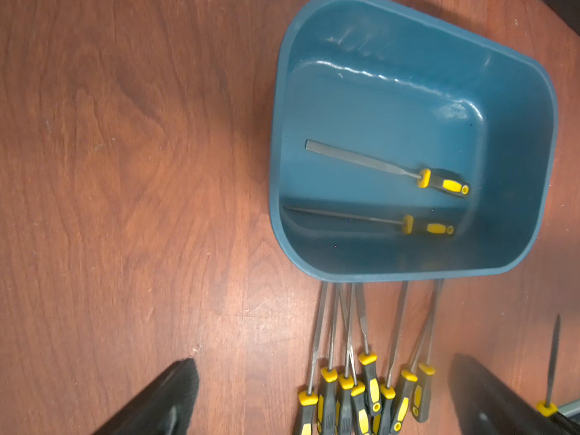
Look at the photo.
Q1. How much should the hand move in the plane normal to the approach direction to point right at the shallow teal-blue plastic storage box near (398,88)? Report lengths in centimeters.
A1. The sideways and vertical offset from the gripper's axis to the shallow teal-blue plastic storage box near (398,88) is 6.6 centimeters right and 6.7 centimeters up.

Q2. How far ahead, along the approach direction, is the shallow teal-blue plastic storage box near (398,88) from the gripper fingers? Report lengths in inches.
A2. The shallow teal-blue plastic storage box near (398,88): 8.2 inches.

